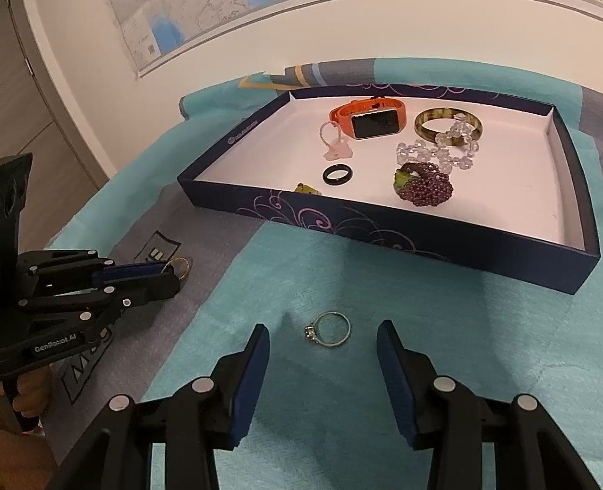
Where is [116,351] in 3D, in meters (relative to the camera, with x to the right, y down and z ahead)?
(-0.133, 0.073, 0.165)

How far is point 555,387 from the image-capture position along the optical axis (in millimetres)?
75

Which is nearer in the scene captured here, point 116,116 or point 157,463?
point 157,463

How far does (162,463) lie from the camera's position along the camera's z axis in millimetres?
104

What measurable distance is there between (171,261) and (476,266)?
20.7 cm

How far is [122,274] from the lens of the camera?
0.170 meters

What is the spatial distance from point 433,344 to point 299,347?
6.3 centimetres

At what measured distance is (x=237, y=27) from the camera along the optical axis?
366 millimetres

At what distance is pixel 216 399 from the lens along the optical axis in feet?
0.238

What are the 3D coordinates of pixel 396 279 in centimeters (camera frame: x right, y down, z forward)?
(4.8, 1.8, 14.1)

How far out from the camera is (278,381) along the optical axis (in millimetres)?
123

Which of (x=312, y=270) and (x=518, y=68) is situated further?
(x=518, y=68)

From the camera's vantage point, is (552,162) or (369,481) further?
(552,162)

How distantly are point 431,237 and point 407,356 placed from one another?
67 millimetres

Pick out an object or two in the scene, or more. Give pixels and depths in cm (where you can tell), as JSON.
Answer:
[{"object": "bangle", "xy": [424, 129]}, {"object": "pink ring", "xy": [335, 140]}, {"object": "orange watch", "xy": [368, 119], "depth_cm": 22.9}, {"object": "stone", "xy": [328, 329], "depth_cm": 13.5}, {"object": "black ring", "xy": [338, 174]}, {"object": "purple bead bracelet", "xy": [427, 188]}]

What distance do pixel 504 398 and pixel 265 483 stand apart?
10.6cm

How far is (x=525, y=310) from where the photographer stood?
104 millimetres

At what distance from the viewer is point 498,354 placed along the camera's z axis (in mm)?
97
